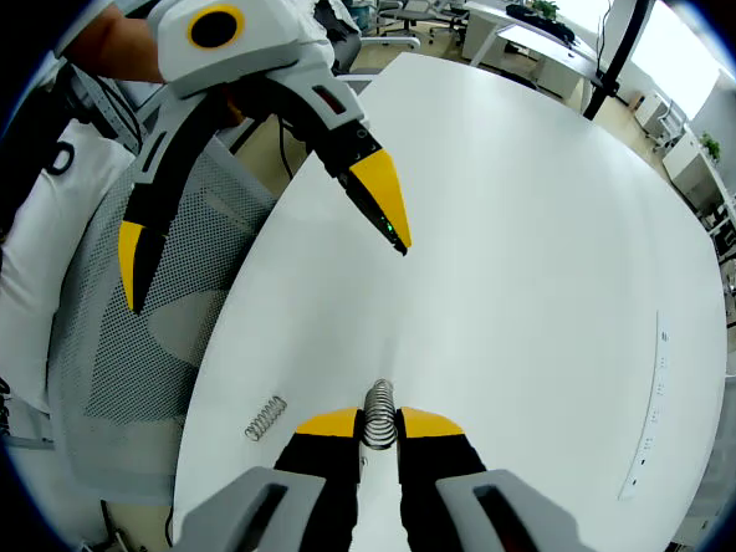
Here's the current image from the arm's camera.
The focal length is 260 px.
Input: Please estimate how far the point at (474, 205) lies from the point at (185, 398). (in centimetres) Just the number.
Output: 40.9
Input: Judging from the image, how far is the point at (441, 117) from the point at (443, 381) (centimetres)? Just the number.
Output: 35.5
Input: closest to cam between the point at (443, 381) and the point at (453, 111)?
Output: point at (443, 381)
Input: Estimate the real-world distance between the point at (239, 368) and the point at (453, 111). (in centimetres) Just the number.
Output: 44.7
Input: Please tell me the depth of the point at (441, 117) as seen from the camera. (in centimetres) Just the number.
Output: 33.1
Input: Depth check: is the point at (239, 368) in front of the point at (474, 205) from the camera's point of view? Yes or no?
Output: yes
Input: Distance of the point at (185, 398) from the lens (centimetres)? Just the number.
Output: 23.5
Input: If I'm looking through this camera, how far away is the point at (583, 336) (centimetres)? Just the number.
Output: 21.0
